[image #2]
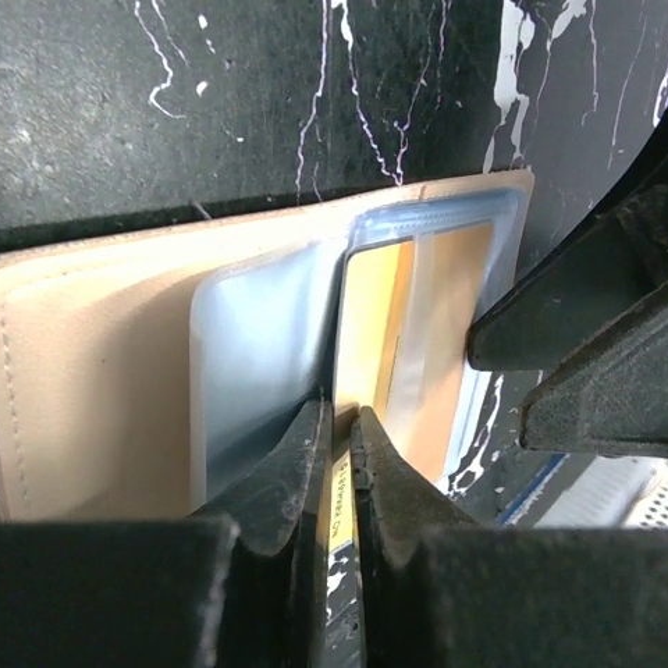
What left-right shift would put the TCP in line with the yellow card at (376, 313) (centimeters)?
Right 0.9 centimeters.
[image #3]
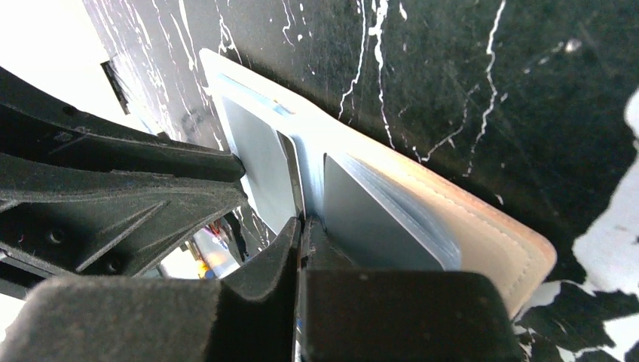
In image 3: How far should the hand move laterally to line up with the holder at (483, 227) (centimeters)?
Right 4.5 centimeters.
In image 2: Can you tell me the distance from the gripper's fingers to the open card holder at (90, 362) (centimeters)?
6.9 centimeters.
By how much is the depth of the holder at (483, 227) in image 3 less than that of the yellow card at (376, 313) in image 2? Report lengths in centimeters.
6.8 centimeters.
